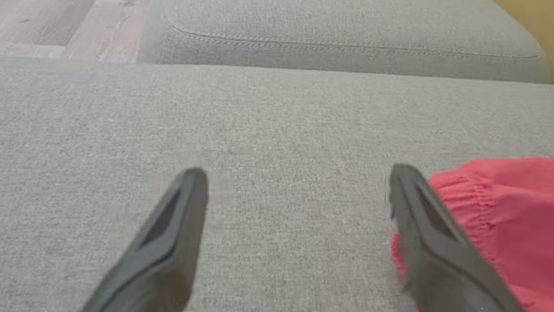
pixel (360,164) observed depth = 28.7 cm
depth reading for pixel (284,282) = 21.4 cm
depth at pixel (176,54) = 55.5 cm
